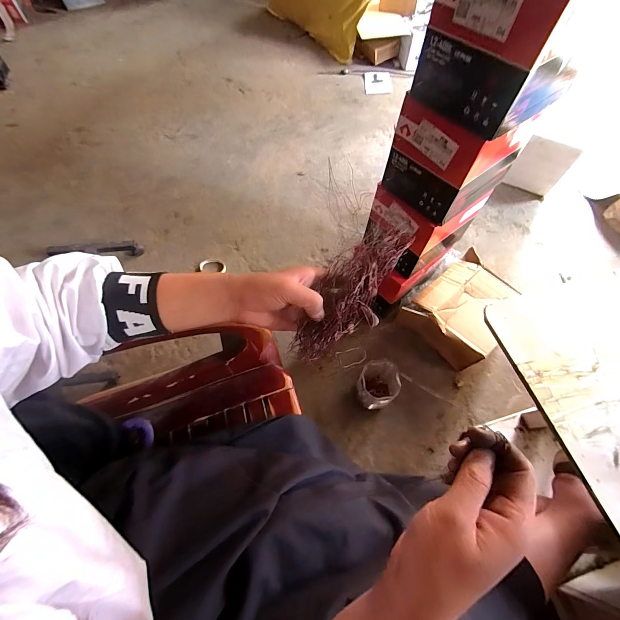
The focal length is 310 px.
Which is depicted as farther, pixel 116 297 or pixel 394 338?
pixel 394 338

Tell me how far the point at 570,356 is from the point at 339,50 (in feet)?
6.695

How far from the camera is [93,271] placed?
0.317 metres

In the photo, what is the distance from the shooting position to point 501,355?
948 mm

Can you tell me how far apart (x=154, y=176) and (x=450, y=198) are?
1306mm

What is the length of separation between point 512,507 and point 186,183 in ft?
4.850

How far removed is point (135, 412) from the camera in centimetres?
61.0

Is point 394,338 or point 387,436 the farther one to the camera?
point 394,338

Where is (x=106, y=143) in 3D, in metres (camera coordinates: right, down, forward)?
(-0.980, -0.804, 1.475)

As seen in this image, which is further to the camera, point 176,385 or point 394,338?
point 394,338

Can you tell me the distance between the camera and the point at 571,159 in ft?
3.662

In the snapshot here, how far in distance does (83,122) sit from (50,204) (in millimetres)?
550

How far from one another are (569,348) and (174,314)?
61.0 cm

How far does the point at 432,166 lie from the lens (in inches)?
24.13

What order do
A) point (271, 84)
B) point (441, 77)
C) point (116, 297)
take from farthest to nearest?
point (271, 84) > point (441, 77) > point (116, 297)

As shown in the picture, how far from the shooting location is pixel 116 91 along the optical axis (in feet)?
5.428

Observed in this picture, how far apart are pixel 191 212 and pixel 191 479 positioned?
42.73 inches

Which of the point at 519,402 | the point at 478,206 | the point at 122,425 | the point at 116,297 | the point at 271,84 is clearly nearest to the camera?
the point at 116,297

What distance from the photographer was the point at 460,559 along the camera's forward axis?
0.189 meters

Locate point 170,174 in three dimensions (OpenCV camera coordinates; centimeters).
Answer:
(-62.7, -60.8, 137.5)

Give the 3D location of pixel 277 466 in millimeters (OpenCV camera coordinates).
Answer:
(-52, 252, 493)

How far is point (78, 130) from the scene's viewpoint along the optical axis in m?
1.513

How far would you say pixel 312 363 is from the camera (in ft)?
3.024
